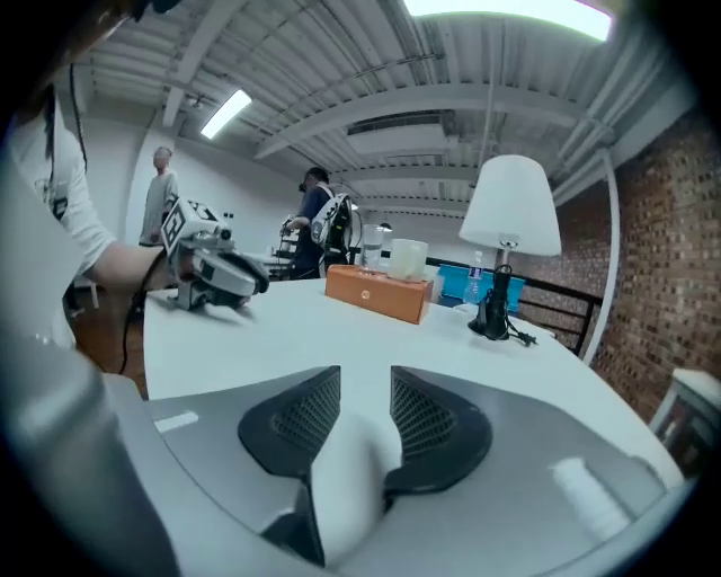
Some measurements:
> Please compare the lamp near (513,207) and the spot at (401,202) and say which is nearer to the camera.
the lamp near (513,207)
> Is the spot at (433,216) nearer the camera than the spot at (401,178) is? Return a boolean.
false
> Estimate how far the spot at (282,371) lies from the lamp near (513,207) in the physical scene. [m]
0.40 m
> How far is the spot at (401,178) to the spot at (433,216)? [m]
1.62 m
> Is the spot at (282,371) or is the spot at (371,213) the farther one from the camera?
the spot at (371,213)
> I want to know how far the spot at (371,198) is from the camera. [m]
4.64 m
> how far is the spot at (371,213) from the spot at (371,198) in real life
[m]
0.43 m
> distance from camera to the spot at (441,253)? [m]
4.38 m
